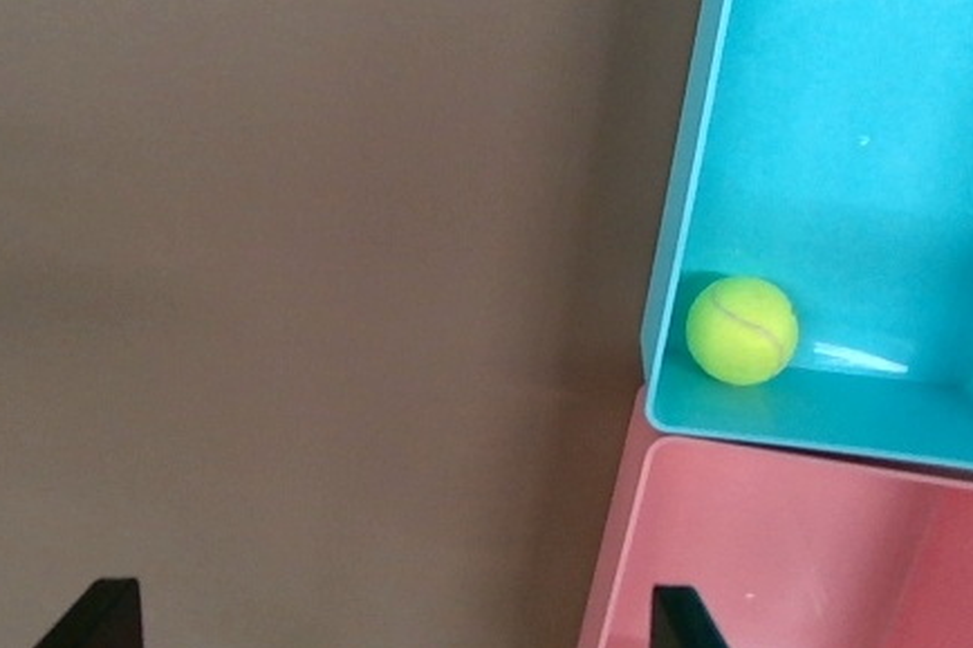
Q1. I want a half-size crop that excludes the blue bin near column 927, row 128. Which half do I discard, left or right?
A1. right

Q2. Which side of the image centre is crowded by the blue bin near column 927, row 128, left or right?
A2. right

